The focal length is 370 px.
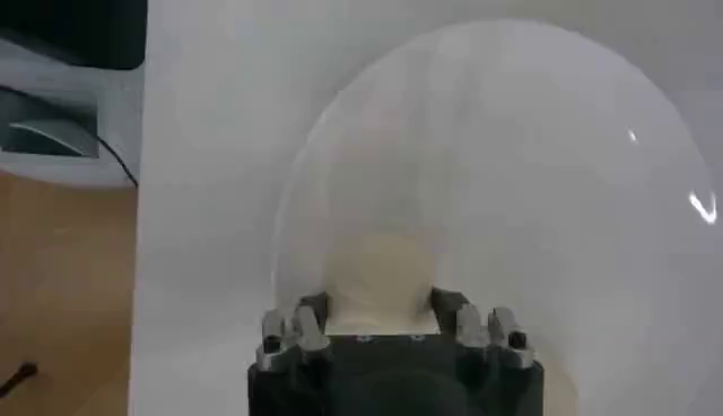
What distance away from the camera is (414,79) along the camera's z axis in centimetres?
23.2

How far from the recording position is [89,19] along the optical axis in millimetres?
625

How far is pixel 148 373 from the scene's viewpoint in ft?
0.745

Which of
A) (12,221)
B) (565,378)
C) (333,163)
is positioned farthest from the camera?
(12,221)

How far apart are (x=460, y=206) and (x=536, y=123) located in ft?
0.257

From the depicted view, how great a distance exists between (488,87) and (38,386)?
121.9 centimetres

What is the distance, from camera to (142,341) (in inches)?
8.92

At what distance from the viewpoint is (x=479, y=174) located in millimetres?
251

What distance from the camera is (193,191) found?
23.1cm

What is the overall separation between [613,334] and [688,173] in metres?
0.125

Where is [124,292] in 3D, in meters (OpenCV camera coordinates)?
(-0.610, 0.201, 0.929)

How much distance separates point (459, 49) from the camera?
232 millimetres

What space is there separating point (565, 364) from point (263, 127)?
0.264 metres

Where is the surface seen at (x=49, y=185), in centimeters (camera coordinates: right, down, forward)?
(-78.3, -6.8, 90.4)

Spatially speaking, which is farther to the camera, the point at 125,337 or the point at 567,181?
the point at 125,337

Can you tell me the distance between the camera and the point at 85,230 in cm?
91.9

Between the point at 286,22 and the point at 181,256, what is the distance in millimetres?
165

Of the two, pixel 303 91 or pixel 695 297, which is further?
pixel 695 297

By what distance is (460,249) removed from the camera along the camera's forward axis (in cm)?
25.0

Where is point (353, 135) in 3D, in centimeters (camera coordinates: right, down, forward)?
(-0.7, -4.8, 22.9)

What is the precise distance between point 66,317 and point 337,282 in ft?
3.412

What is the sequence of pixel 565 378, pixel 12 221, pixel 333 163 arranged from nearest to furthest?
pixel 333 163
pixel 565 378
pixel 12 221

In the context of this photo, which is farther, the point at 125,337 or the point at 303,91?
the point at 125,337
